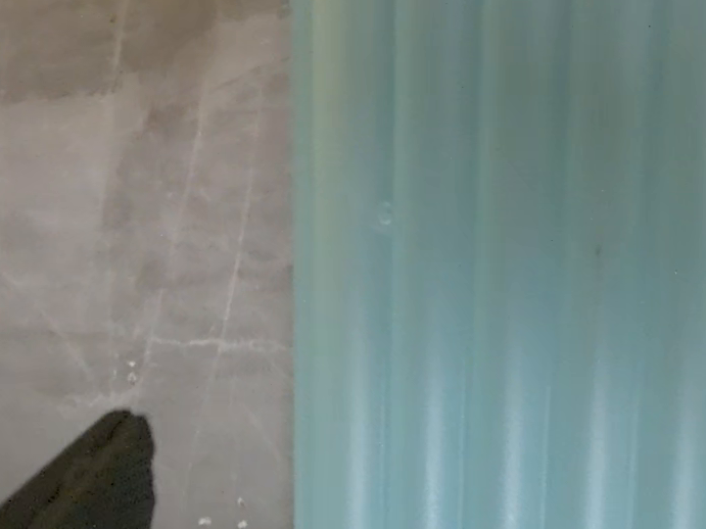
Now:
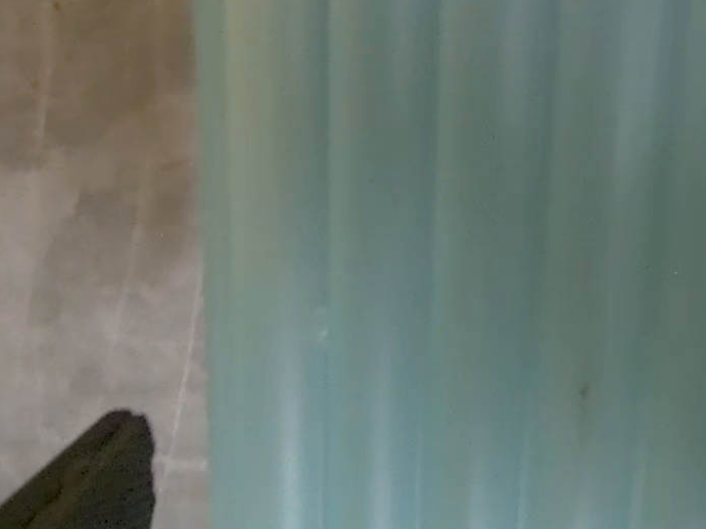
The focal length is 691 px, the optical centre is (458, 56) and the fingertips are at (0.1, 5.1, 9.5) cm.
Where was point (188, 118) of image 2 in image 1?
[247, 43]
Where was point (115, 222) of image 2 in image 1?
[179, 134]
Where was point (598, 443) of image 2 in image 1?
[611, 302]
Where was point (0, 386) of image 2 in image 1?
[74, 286]
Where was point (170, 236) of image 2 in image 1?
[224, 144]
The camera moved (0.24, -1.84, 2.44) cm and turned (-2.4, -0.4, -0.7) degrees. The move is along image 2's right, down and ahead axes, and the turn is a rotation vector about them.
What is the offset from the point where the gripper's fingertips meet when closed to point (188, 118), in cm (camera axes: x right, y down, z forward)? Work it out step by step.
Same point in image 1: (247, 43)
Lens distortion: small
Corrected for the turn = (247, 43) rotated by (2.4, 0.4, 0.7) degrees = (252, 12)
Parallax in y = 12 - 118 = -106 px
Pixels from centre = 12 - 56 = -44 px
Depth = (focal length * move down - pixels from centre * move ahead) / parallax = (691 * (-1.84) - (-44) * 2.44) / (-106) = (-1271.44 - (-107.36)) / (-106) = -1164.08 / (-106) = 11.0 cm
Right of the camera = (x - centre x) * depth / focal length = (188 - 458) * 11.0 / 691 = -4.3 cm
Down from the camera = (y - centre y) * depth / focal length = (118 - 56) * 11.0 / 691 = 1.0 cm
From the fingertips = (right, down, depth) - fingertips = (-4.3, 1.0, 11.0) - (0.1, 5.1, 9.5) = (-4.4, -4.1, 1.5) cm
Is that point where the fingertips would close? no
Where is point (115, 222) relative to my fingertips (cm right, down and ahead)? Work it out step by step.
Same point in image 1: (179, 134)
Lens distortion: small
Corrected for the turn = (179, 134) rotated by (2.4, 0.4, 0.7) degrees = (185, 101)
Parallax in y = 101 - 222 = -121 px
Pixels from centre = 101 - 56 = 45 px
Depth = (focal length * move down - pixels from centre * move ahead) / parallax = (691 * (-1.84) - 45 * 2.44) / (-121) = (-1271.44 - 109.8) / (-121) = -1381.24 / (-121) = 11.4 cm
Right of the camera = (x - centre x) * depth / focal length = (115 - 458) * 11.4 / 691 = -5.7 cm
Down from the camera = (y - centre y) * depth / focal length = (222 - 56) * 11.4 / 691 = 2.7 cm
From the fingertips = (right, down, depth) - fingertips = (-5.7, 2.7, 11.4) - (0.1, 5.1, 9.5) = (-5.8, -2.4, 1.9) cm
Is that point where the fingertips would close? no
